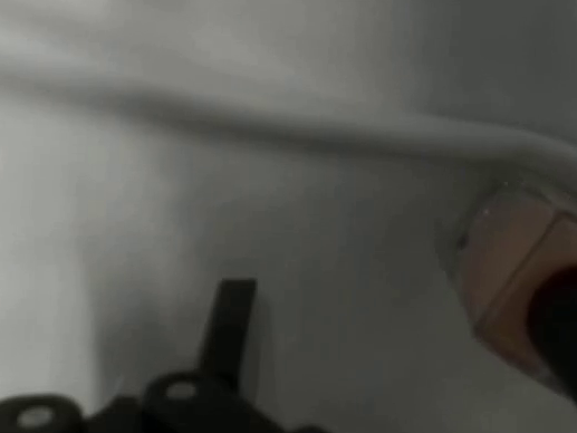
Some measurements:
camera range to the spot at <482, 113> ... 16.5 cm
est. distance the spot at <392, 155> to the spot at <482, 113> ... 2.0 cm
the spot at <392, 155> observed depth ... 16.8 cm
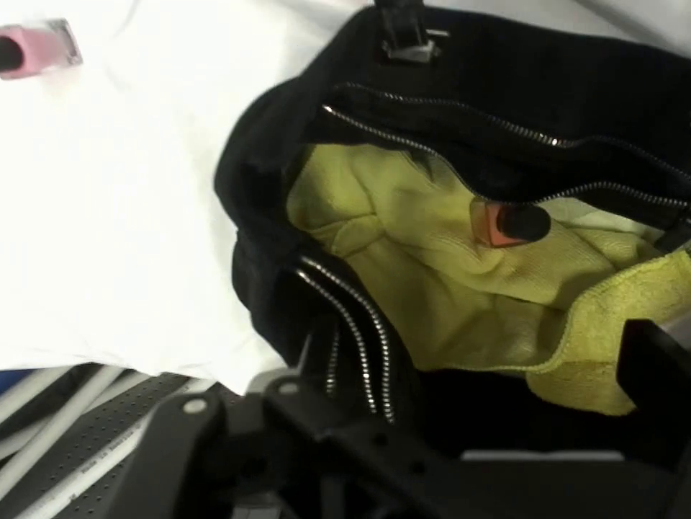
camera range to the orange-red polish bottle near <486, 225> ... 29.7 cm
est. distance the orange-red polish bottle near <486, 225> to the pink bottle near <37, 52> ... 27.1 cm
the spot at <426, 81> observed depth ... 22.3 cm
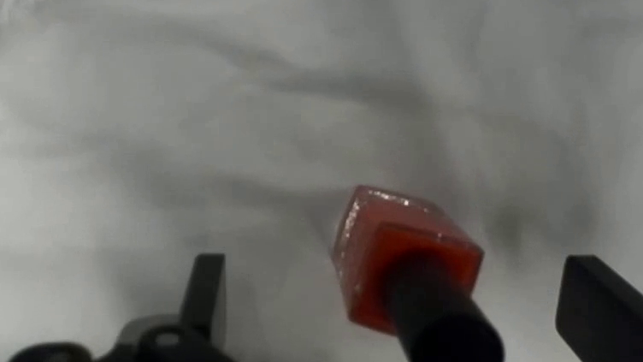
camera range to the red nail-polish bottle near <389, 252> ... 14.9 cm
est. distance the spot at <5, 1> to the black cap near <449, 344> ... 14.7 cm
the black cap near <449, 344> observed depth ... 11.6 cm
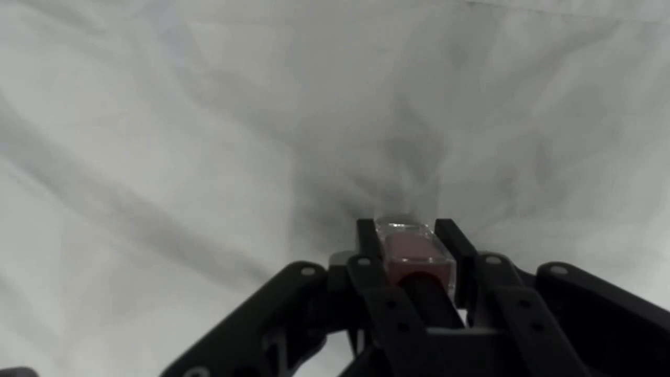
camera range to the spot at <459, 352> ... 8.9 cm
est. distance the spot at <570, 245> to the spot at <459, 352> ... 13.7 cm
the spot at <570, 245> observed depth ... 19.3 cm
